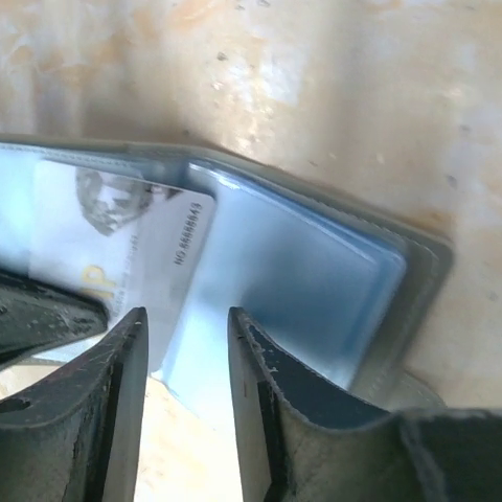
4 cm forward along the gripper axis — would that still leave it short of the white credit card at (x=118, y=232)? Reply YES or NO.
NO
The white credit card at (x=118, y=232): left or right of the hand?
left
